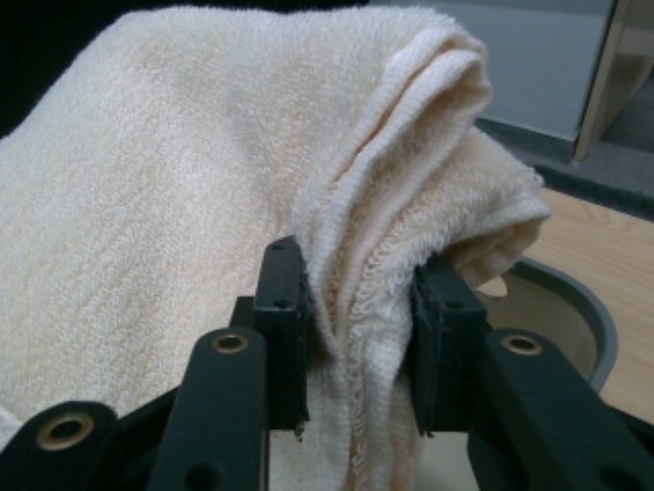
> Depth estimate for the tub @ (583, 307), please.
0.205 m.
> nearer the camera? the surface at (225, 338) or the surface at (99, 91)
The surface at (225, 338).
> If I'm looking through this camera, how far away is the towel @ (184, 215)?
0.116 m.
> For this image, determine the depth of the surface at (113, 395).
0.097 m.
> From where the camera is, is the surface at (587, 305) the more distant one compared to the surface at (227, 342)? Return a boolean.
True
